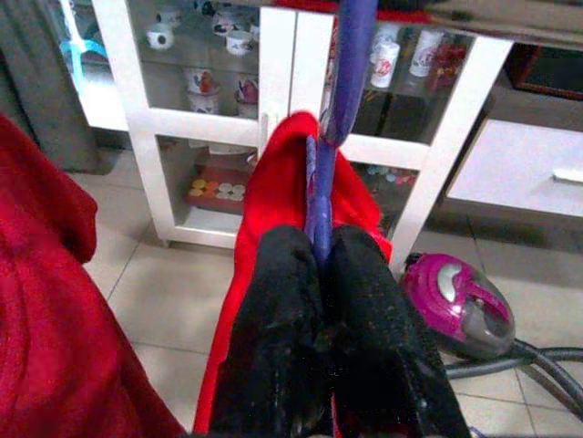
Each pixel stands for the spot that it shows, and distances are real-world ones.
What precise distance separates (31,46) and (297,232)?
1.137 meters

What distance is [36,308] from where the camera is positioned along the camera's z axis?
17.3 centimetres

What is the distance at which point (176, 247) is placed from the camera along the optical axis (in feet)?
3.631

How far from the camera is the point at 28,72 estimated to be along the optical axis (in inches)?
36.27

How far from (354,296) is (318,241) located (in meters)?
0.022

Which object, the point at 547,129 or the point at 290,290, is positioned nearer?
the point at 290,290

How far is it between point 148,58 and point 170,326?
2.075 feet

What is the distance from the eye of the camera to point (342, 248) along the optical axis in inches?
3.15

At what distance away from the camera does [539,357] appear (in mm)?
920

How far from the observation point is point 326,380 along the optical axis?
0.200 ft

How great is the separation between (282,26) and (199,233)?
624 millimetres

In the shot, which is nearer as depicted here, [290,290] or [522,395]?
[290,290]

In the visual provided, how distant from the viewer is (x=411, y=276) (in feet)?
2.987

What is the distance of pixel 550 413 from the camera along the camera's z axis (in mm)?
868

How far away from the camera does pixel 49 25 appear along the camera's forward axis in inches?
36.11

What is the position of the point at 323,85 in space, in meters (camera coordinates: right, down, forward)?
(0.063, -0.249, 0.715)

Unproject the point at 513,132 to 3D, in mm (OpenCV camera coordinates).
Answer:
(430, -156, 707)

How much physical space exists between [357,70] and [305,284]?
39mm

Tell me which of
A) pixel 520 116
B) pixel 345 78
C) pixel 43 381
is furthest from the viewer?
pixel 520 116

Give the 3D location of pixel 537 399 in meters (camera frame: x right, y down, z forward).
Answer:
(0.599, 0.452, 0.888)

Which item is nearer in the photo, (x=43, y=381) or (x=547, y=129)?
(x=43, y=381)

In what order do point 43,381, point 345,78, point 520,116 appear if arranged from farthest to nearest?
1. point 520,116
2. point 43,381
3. point 345,78

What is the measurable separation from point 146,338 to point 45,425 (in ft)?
2.683
